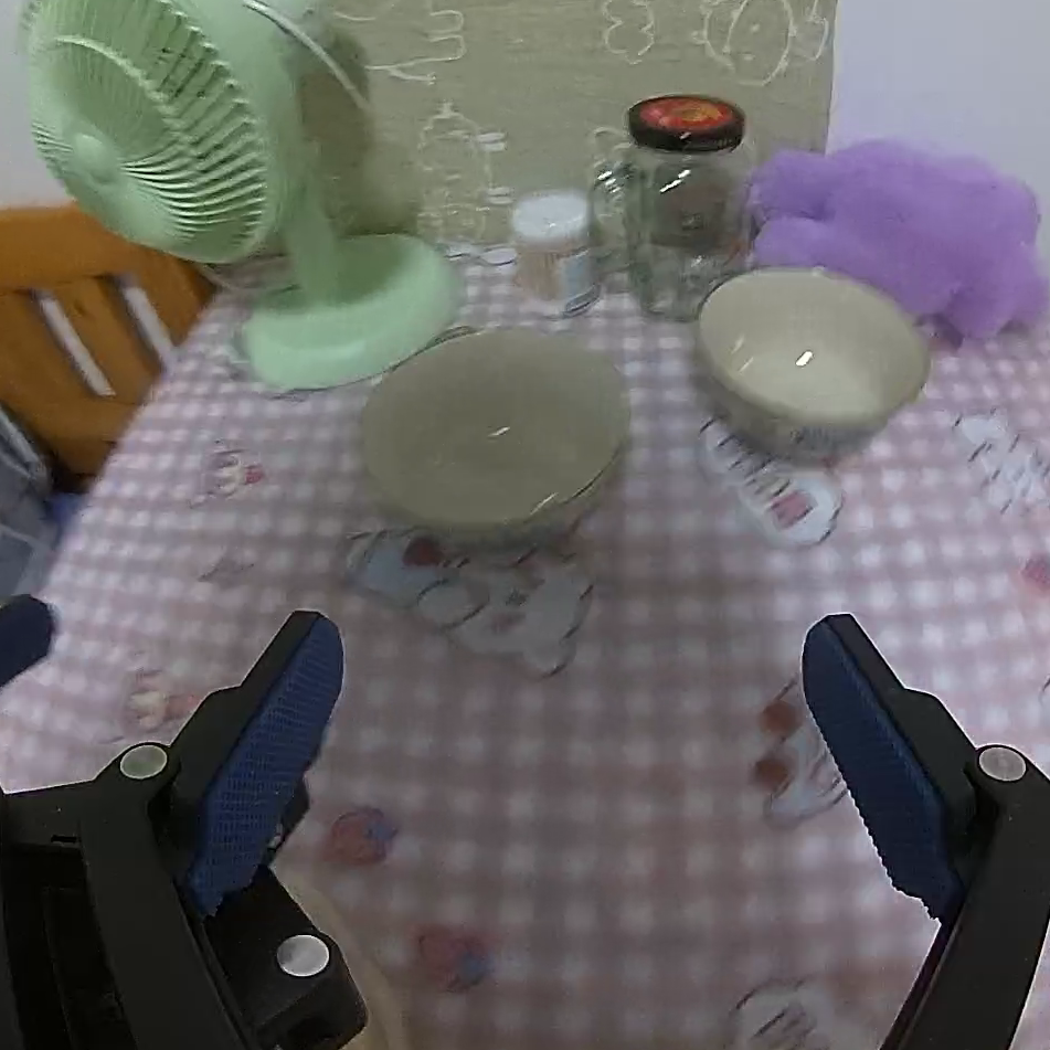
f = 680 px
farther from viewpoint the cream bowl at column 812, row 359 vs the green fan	The cream bowl
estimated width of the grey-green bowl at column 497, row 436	5.0 in
